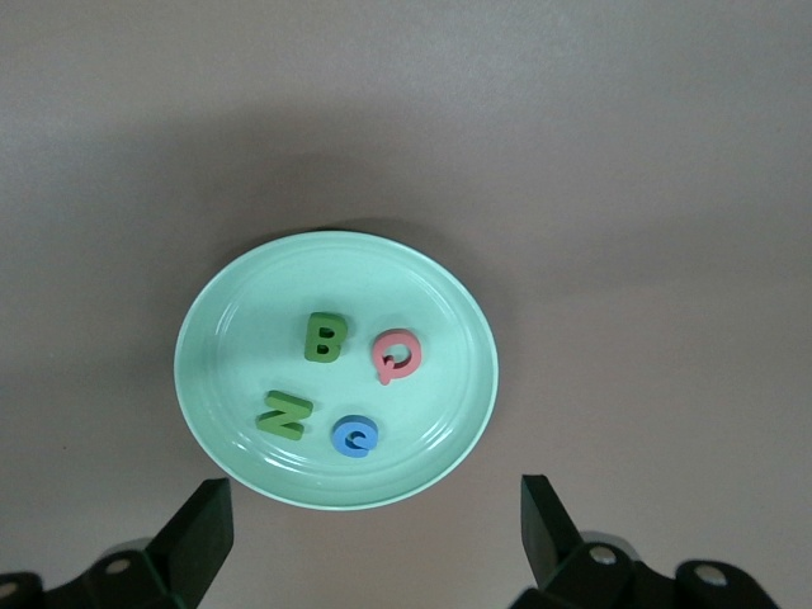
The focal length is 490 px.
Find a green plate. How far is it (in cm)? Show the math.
Pixel: (241, 341)
Opposite edges: (175, 370), (497, 370)
Span in pixels = 497 - 175 = 322 px
True span ≈ 19.6 cm
Depth = focal length × true span / span in pixels = 490 × 19.6 / 322 = 29.8 cm
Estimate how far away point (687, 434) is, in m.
0.367
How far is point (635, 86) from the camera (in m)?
0.272
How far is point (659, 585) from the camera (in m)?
0.100
